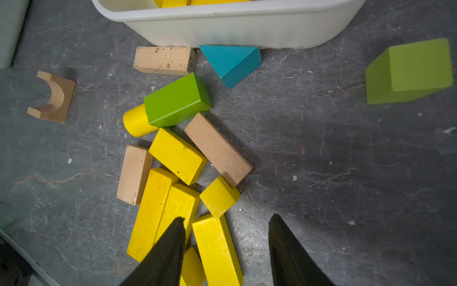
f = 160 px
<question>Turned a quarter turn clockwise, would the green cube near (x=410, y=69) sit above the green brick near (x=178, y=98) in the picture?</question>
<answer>No.</answer>
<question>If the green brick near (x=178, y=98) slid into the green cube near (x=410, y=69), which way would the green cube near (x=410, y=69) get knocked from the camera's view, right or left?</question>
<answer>Right.</answer>
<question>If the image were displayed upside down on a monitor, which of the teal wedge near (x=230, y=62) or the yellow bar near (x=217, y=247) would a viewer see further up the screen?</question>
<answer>The yellow bar.</answer>
